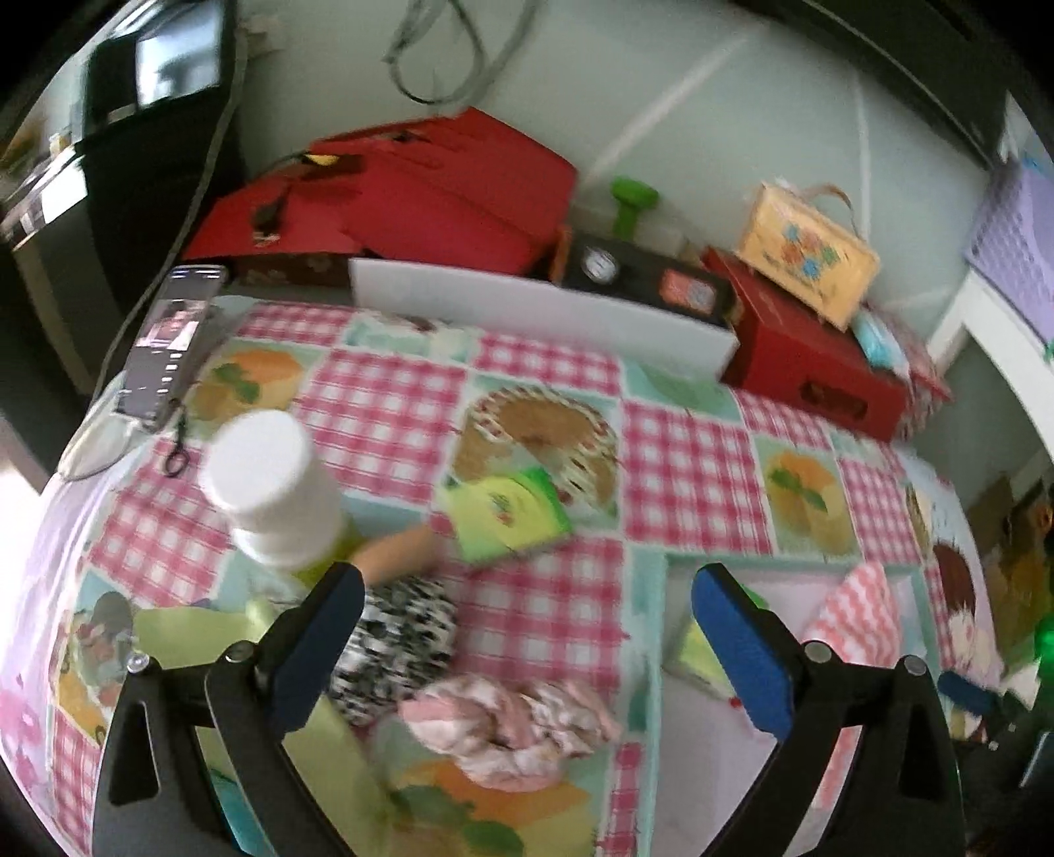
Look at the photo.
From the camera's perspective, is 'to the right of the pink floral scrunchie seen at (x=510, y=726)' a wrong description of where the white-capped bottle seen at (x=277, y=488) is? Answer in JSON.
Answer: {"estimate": "yes"}
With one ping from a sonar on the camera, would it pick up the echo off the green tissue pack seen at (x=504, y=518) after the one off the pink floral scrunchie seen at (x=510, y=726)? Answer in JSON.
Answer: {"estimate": "yes"}
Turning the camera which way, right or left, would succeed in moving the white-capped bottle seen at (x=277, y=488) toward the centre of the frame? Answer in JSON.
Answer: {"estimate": "left"}
